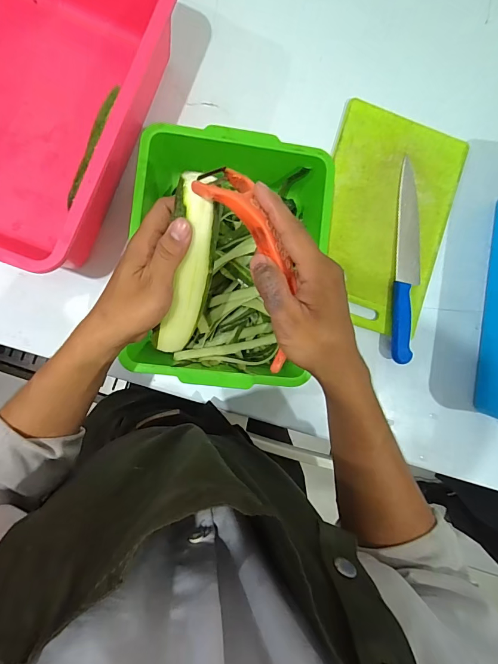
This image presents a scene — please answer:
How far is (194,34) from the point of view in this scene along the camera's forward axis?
20.68 inches

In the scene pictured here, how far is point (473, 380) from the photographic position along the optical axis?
1.857ft

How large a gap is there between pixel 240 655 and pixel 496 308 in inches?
22.62

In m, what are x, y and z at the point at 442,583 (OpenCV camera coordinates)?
(0.163, 0.212, 0.300)

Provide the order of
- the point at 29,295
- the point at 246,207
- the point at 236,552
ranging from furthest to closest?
the point at 29,295 → the point at 246,207 → the point at 236,552

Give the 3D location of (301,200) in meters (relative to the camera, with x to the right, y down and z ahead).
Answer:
(0.076, -0.191, 0.520)

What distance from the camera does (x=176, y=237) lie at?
27.8 centimetres

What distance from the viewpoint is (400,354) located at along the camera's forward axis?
0.526 meters

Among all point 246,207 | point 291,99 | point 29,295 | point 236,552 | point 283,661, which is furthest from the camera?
point 291,99

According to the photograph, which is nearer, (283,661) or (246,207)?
(283,661)

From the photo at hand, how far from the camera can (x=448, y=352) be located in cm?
58.0

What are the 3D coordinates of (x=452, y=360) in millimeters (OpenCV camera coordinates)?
(330, 46, 578)

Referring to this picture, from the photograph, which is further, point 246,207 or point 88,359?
point 88,359

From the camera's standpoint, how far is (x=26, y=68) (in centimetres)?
49.5

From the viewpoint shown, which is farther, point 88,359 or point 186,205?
point 88,359

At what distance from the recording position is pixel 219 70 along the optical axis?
21.05 inches

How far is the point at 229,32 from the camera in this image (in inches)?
21.31

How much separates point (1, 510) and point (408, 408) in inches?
20.77

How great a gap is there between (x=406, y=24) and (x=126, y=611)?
859mm

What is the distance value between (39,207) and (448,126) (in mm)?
652

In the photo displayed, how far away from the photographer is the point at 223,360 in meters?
0.461

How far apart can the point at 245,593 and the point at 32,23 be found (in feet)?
2.363

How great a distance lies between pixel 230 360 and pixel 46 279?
0.279 metres
